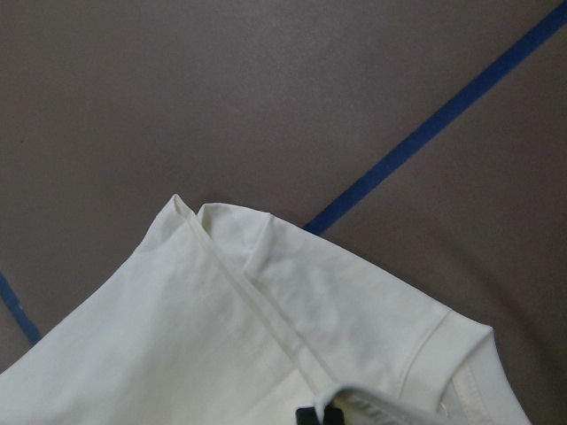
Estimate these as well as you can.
Looking through the camera, the point at (35, 387) is about eleven inches away.
The point at (125, 352) appears at a camera distance of ten inches.
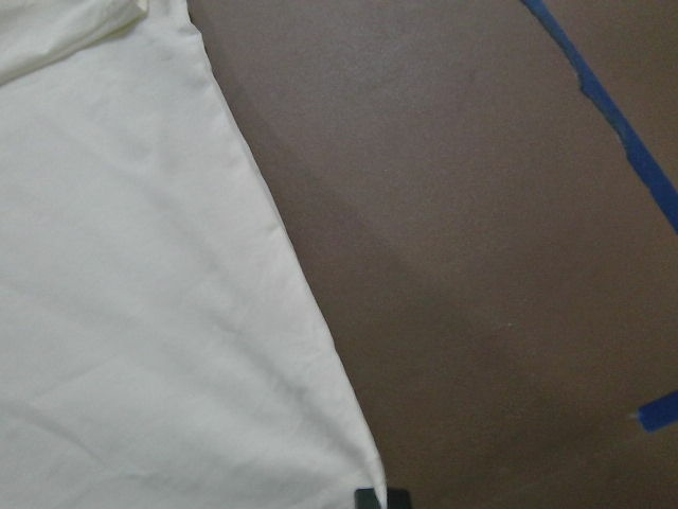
Looking through the camera, the point at (116, 296) is about ten inches away.
The point at (404, 368) appears at a camera distance of nine inches.
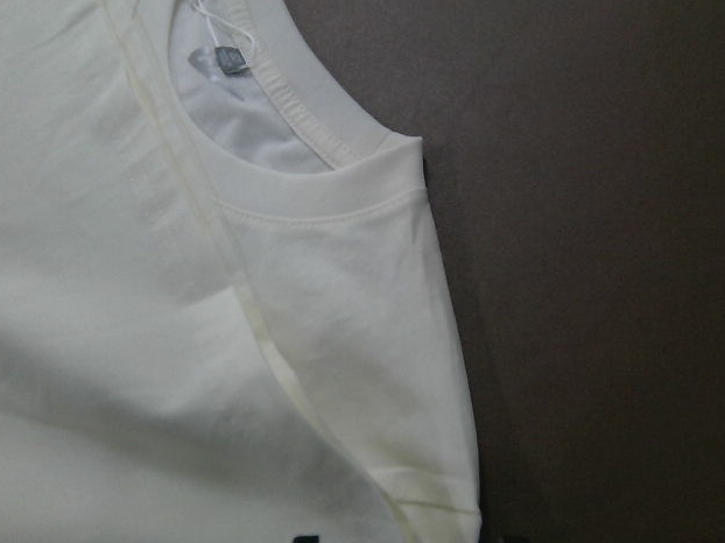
Looking through the camera, the point at (361, 153) is about nine inches away.
The point at (606, 77) appears at a camera distance of nine inches.
